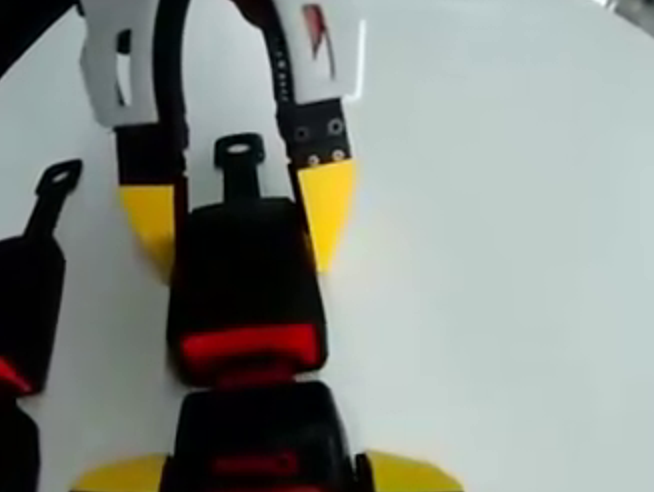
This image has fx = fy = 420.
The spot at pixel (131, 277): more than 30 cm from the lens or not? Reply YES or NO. NO
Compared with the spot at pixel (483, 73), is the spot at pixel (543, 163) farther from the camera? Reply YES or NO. NO
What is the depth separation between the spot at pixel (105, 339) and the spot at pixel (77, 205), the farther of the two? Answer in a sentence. The depth gap between the spot at pixel (105, 339) and the farther spot at pixel (77, 205) is 5.4 cm.
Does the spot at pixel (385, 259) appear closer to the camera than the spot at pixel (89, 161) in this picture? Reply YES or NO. YES
